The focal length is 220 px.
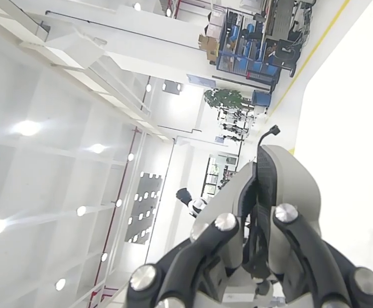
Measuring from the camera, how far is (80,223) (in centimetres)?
653.2

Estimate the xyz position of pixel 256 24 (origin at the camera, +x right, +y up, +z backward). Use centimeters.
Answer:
(132.7, 244.3, -403.7)

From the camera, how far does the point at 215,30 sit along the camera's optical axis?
15.648 feet

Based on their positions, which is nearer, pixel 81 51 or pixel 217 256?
pixel 217 256

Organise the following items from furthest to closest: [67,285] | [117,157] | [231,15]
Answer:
[117,157]
[67,285]
[231,15]

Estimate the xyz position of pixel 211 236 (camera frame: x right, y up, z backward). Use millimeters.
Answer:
(10, -30, -81)

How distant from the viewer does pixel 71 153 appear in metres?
6.063

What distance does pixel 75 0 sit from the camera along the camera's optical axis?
5163 millimetres

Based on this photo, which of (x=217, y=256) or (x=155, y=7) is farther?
(x=155, y=7)

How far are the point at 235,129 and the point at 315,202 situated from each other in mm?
6916

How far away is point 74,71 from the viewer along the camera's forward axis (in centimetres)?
545.2

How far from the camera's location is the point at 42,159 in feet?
18.071

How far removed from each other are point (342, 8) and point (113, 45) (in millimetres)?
4679

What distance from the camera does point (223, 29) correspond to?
14.815 ft

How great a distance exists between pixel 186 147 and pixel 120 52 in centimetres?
325.7

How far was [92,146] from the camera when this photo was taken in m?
6.565

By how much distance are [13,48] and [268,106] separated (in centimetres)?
477.8

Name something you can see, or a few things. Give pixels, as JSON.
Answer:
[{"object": "black zip tie", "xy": [273, 130]}]
